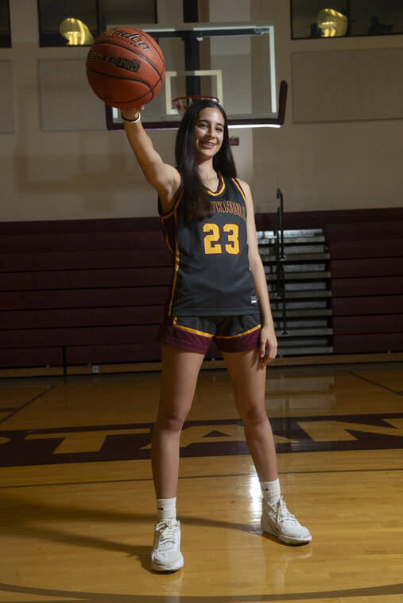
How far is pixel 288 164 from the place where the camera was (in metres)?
7.78

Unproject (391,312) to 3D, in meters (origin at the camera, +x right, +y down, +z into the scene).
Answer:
(2.13, 0.12, 6.75)

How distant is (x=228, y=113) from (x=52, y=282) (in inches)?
105

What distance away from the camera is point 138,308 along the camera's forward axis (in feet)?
21.9

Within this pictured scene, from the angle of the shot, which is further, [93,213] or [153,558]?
[93,213]

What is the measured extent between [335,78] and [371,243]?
94.9 inches

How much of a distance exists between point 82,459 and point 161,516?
124 cm

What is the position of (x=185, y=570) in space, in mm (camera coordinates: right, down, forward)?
(-44, 743, 1658)

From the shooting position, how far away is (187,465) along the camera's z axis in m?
2.74

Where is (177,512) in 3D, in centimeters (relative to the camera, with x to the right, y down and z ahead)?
(-8, 75, 214)

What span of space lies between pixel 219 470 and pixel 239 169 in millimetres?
5663

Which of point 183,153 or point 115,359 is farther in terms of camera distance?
point 115,359

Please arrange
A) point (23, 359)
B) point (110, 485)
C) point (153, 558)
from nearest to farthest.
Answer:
point (153, 558) < point (110, 485) < point (23, 359)

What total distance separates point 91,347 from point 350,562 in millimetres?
5176

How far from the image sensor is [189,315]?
1754 mm

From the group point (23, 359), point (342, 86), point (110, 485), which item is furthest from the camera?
point (342, 86)

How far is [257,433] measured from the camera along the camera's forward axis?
6.20 ft

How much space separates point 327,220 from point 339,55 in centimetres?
218

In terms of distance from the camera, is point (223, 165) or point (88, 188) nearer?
point (223, 165)

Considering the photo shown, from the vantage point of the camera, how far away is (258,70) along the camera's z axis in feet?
20.9

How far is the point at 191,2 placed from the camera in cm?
760

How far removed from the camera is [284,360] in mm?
6465

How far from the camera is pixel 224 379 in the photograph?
5551 mm
